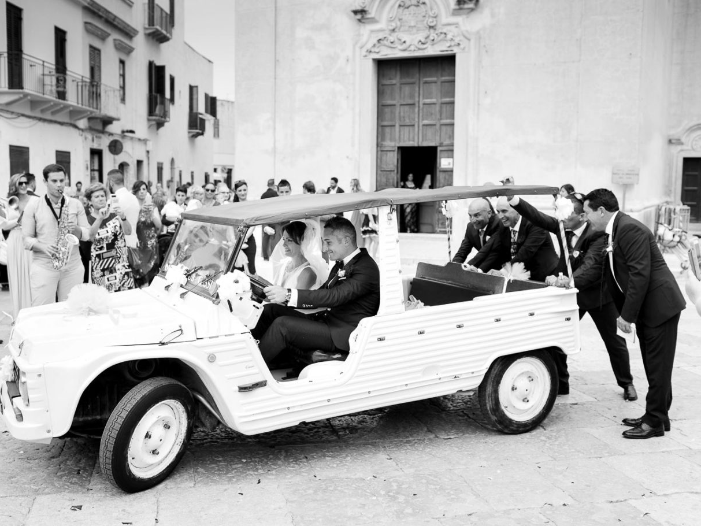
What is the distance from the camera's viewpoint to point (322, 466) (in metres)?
4.83

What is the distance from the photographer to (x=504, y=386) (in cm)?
544

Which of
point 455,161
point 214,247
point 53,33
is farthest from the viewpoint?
point 53,33

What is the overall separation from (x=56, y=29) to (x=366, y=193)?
20.9 metres

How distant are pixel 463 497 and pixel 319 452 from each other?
44.4 inches

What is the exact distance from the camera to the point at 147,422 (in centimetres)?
425

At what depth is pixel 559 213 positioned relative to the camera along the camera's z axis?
5809 mm

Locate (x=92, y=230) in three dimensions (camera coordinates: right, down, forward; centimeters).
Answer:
(-252, -31, 725)

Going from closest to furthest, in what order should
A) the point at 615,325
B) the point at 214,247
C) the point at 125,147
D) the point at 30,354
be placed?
the point at 30,354, the point at 214,247, the point at 615,325, the point at 125,147

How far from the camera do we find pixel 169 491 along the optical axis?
436cm

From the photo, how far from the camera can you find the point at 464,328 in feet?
17.1

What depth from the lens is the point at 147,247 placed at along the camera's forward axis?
9.04 m

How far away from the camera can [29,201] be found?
7844 millimetres

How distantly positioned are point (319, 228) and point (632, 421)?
111 inches

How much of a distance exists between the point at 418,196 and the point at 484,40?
11.8 meters

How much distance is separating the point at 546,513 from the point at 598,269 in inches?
103

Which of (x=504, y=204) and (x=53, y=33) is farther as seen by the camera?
(x=53, y=33)

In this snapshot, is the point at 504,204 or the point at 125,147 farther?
the point at 125,147

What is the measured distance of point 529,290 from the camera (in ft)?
18.6

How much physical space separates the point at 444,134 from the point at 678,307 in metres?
11.7

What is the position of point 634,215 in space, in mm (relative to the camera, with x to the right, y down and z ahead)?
(6179, -1024, 16321)

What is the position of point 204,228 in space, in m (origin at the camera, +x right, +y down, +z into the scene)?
(-1.02, -0.24, 5.19)

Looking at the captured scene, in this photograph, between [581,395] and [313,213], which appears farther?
[581,395]
